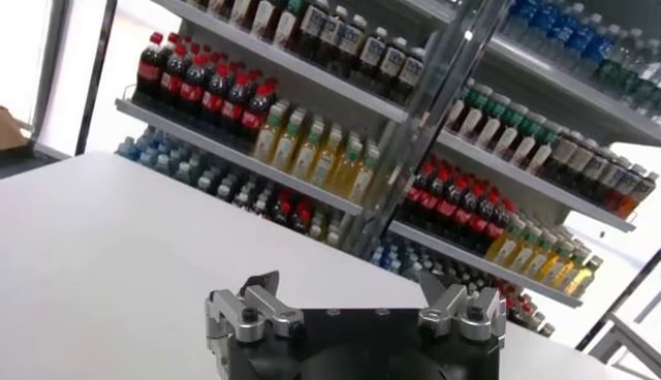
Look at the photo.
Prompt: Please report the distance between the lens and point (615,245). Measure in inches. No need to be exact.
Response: 69 inches

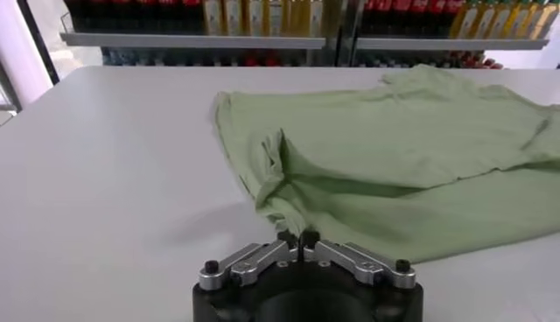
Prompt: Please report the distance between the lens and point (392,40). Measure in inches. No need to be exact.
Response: 43 inches

